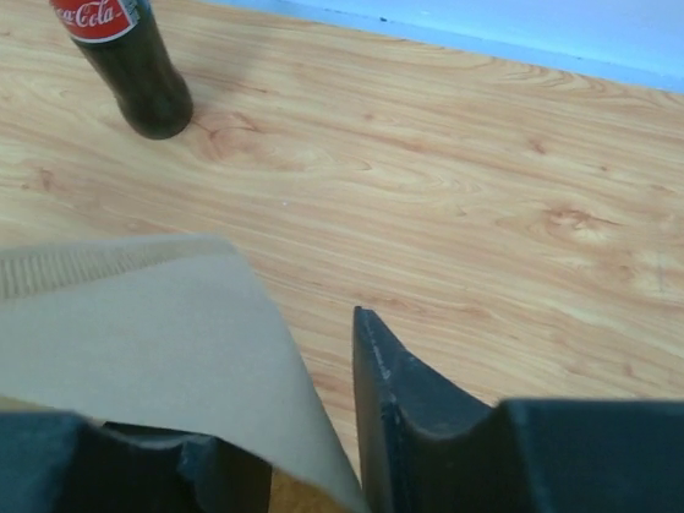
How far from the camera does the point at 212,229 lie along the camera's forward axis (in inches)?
17.45

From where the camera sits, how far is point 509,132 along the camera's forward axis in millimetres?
468

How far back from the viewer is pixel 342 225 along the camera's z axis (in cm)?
44.1

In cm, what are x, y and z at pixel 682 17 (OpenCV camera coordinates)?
(28.5, -20.0, 44.9)

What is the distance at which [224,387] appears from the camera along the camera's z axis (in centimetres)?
8.5

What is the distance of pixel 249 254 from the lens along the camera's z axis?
0.433m

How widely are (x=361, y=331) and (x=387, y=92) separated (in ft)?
1.335

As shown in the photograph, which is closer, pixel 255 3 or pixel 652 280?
pixel 652 280

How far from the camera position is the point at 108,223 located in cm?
44.8

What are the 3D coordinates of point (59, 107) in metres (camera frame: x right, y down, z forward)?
(-0.276, -0.146, 0.498)

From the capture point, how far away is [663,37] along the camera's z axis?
1.539 feet

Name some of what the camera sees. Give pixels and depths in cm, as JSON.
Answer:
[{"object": "filter", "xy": [98, 333], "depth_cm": 8.9}]

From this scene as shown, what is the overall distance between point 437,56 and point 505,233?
18.9cm

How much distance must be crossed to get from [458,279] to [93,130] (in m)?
0.362

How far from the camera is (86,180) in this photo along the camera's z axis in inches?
18.35

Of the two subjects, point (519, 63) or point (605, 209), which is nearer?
point (605, 209)

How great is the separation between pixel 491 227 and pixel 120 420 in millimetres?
393

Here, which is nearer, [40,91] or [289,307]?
[289,307]
